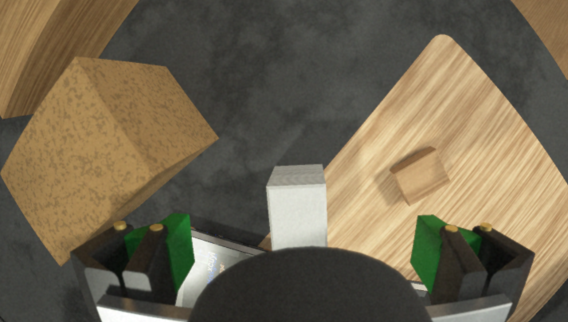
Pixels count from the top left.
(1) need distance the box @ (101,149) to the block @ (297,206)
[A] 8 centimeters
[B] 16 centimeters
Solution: A
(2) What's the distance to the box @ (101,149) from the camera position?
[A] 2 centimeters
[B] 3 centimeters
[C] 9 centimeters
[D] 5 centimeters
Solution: C
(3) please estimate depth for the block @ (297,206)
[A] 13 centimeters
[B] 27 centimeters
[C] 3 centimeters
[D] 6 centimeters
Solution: A
